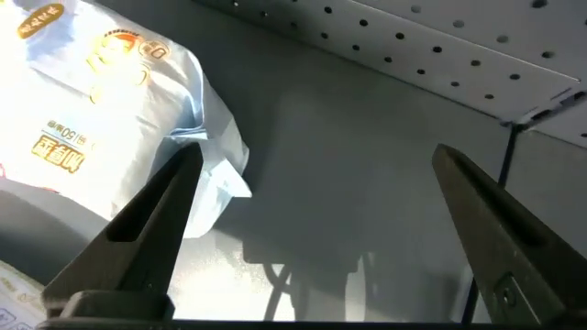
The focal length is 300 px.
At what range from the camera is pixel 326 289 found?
0.643 feet

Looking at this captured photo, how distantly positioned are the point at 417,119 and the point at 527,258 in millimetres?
171

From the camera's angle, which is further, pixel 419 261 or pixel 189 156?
pixel 419 261

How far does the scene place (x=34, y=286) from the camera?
0.191 metres

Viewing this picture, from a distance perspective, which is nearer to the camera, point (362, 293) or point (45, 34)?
point (45, 34)

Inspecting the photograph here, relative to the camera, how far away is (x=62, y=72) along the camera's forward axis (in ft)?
0.370

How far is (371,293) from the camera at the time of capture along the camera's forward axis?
196 mm

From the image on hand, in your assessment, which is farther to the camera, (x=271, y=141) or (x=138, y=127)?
(x=271, y=141)

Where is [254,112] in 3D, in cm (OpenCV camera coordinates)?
(-2.9, -4.0, 22.5)

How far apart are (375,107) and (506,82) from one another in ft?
0.282

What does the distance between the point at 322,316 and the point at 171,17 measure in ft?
0.828

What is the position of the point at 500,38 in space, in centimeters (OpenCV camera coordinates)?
(12.1, -7.5, 17.7)

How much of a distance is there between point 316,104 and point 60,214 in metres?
0.192

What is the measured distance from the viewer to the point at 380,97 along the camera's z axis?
0.232m

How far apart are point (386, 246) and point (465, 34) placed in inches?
5.57

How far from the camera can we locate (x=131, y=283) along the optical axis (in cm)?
6.9

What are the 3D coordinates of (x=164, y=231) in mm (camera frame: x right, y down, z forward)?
(-37, 19, 88)

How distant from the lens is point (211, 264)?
0.653 ft

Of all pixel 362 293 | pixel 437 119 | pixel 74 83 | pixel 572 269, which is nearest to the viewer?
pixel 572 269

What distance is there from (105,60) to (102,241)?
75 mm

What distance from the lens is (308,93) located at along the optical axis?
0.755 feet

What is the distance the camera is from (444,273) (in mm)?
201

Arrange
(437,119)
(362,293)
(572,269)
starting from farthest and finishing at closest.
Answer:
1. (437,119)
2. (362,293)
3. (572,269)
